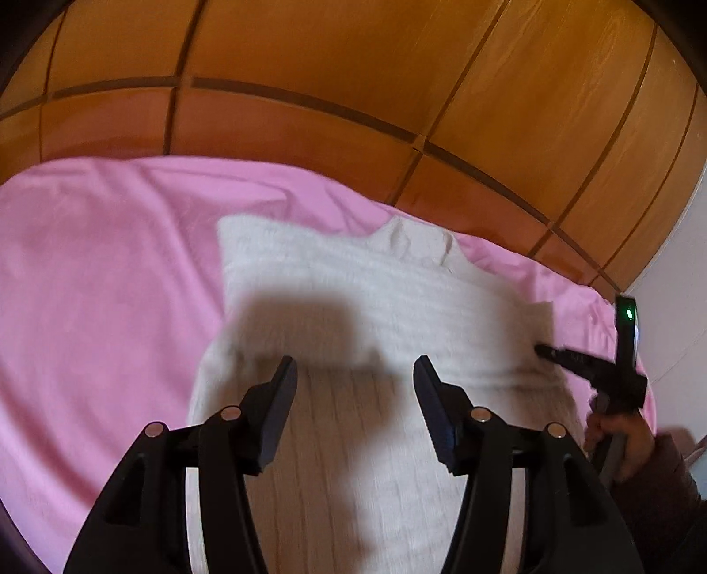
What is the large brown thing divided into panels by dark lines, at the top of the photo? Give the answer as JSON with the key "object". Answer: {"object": "headboard"}
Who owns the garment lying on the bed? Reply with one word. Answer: Unknown
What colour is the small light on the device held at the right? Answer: Green
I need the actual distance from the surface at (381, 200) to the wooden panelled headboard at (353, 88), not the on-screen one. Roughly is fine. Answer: It comes to 18 centimetres.
